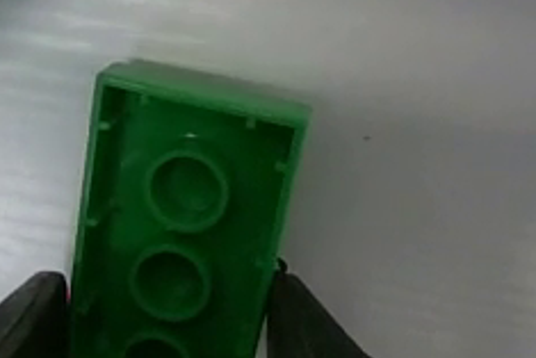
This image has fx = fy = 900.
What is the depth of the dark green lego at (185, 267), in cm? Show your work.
True size ≈ 3.1 cm
Opposite edges: (75, 245), (271, 285)
Apparent size = √((271 - 75)² + (285 - 245)²) = 200 px
Depth = focal length · true size / apparent size = 900 · 3.1 / 200 = 13.9 cm
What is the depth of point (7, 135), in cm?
15.0
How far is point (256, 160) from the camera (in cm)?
13.4
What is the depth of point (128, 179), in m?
0.138
